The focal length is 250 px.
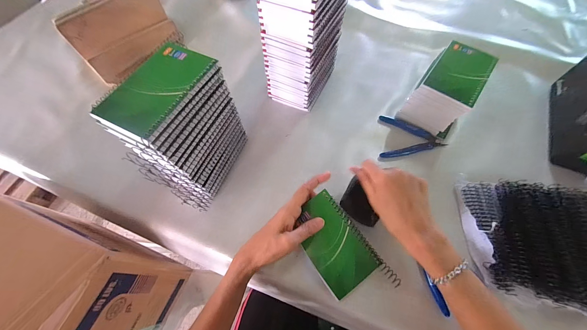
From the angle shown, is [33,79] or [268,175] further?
[33,79]

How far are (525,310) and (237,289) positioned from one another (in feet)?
1.246

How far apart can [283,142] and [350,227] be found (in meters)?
0.197

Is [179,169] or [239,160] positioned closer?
[179,169]

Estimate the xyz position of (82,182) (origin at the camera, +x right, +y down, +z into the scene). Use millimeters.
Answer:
(-382, 32, 449)

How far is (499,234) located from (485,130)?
0.199 meters

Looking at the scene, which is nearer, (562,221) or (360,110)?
(562,221)

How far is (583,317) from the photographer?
32.4cm

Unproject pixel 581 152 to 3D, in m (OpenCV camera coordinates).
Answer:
(0.454, -0.019, 0.390)

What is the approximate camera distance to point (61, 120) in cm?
47.7

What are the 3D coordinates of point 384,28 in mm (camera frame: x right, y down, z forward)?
(222, -333, 604)

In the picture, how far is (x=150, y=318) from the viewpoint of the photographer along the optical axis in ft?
1.544

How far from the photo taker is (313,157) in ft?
1.472

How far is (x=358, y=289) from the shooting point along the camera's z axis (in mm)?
343

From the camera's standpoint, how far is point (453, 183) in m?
0.413

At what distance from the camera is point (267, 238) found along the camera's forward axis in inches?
12.87

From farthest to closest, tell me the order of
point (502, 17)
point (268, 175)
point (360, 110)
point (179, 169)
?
point (502, 17) → point (360, 110) → point (268, 175) → point (179, 169)

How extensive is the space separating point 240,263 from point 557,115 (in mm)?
600

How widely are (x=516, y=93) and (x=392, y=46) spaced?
26.6 centimetres

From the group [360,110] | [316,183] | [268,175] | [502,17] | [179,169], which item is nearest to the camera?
[179,169]

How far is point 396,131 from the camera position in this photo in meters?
0.462

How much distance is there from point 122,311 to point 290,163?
0.353 meters

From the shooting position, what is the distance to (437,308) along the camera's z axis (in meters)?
0.329
